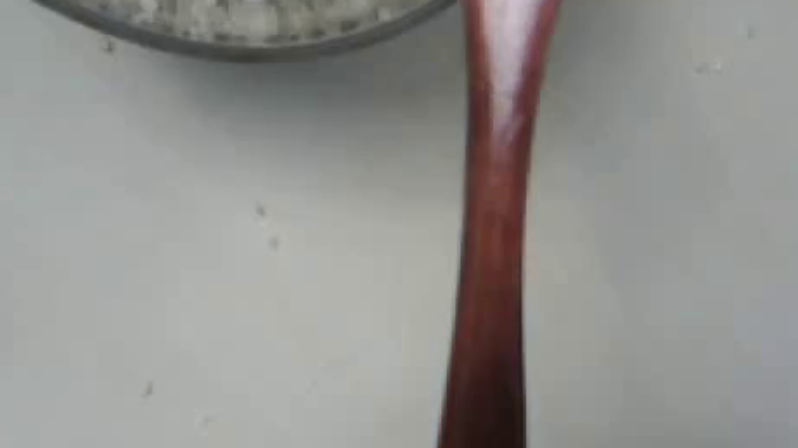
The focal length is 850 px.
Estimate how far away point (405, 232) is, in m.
0.265
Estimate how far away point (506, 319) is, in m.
0.101
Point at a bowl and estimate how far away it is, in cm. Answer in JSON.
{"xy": [367, 2], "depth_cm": 17.8}
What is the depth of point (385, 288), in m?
0.271
